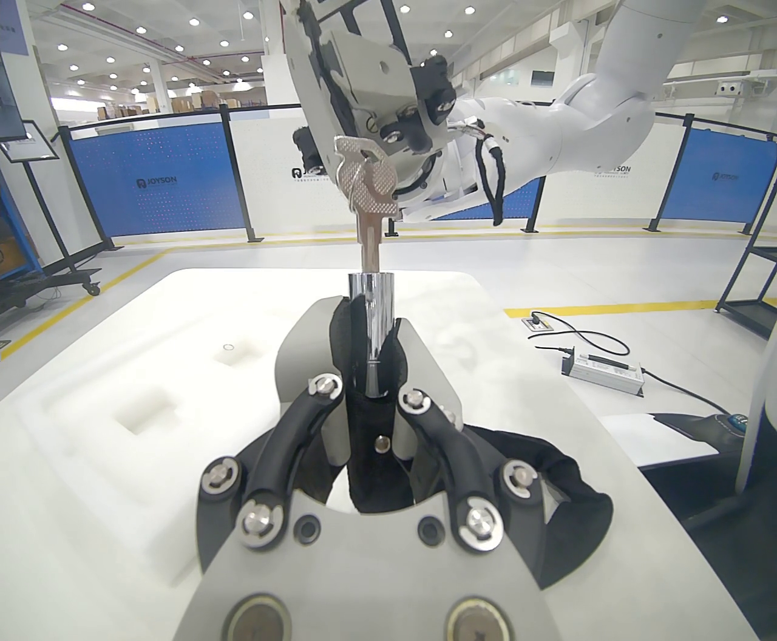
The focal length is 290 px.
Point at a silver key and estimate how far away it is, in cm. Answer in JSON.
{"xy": [365, 176], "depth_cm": 10.5}
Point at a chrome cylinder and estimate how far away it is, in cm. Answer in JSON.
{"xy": [371, 292], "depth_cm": 11.5}
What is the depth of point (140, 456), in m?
0.186
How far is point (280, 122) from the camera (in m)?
2.435
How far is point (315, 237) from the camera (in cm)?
297.4
